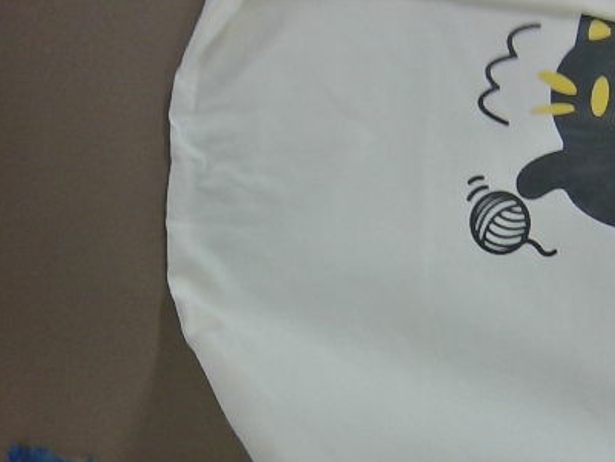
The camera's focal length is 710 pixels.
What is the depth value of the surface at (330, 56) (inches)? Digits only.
13.4

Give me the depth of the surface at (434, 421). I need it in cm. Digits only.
33.0

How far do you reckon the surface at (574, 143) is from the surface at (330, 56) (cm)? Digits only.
12.7

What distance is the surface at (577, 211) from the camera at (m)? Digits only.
0.347

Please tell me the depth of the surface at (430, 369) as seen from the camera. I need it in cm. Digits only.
33.5

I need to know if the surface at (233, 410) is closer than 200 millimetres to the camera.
No

